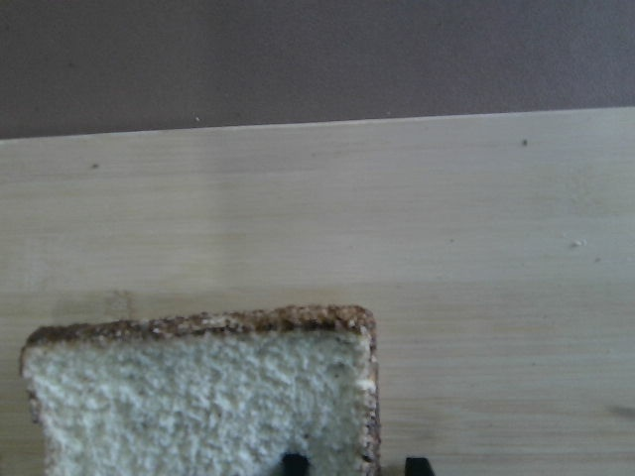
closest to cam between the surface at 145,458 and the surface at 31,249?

the surface at 145,458

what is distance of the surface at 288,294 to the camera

155 millimetres

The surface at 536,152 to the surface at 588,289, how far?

48 millimetres

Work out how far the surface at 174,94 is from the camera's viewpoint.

171 millimetres

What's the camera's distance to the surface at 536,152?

150 millimetres

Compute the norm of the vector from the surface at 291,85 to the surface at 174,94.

44 millimetres

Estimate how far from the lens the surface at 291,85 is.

168 millimetres

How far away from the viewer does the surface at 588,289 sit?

149 millimetres

